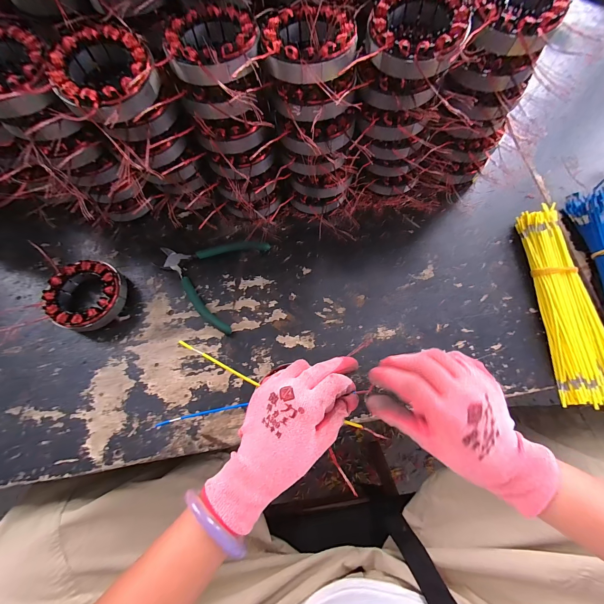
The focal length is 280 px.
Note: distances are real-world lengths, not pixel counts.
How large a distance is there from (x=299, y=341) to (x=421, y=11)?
0.35m

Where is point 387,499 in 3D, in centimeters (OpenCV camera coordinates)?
(20.3, 47.0, 67.5)

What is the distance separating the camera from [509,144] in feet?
1.42

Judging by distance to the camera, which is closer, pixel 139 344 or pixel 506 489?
pixel 506 489

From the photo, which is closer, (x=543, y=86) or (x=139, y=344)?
(x=139, y=344)

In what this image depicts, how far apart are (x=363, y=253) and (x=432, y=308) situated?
0.373 ft

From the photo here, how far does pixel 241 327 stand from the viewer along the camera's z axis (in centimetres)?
35.6

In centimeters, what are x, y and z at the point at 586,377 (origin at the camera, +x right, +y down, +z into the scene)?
(31.3, 8.3, 31.2)

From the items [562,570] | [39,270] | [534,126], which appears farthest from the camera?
[534,126]

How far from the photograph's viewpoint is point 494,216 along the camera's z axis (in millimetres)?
401

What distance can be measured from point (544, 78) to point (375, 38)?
432 millimetres

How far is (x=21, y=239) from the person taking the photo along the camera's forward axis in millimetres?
389

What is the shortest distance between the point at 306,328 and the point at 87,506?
0.32 m

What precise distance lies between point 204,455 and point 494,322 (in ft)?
1.40

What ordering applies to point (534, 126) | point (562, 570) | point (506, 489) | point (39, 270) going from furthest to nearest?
point (534, 126) → point (39, 270) → point (562, 570) → point (506, 489)

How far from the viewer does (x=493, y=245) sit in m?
0.39

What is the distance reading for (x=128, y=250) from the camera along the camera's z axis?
40.0cm

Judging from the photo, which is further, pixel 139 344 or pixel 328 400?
pixel 139 344

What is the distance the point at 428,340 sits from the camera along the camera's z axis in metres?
0.34

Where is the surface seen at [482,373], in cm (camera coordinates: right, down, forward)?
(15.1, 6.0, 23.7)

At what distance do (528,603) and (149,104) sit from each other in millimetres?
645

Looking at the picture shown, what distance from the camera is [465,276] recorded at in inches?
14.71

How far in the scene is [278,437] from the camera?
0.24m
